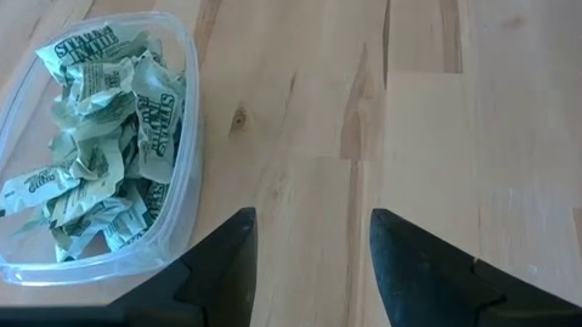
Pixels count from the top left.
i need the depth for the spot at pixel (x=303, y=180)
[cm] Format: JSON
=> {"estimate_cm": 21}
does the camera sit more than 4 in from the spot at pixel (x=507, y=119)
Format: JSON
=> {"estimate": true}
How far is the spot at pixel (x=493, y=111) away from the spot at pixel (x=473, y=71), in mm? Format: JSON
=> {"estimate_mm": 30}
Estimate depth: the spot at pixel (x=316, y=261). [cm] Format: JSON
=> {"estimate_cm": 19}
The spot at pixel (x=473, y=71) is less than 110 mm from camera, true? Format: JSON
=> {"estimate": false}
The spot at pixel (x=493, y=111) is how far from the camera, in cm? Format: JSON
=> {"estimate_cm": 22}
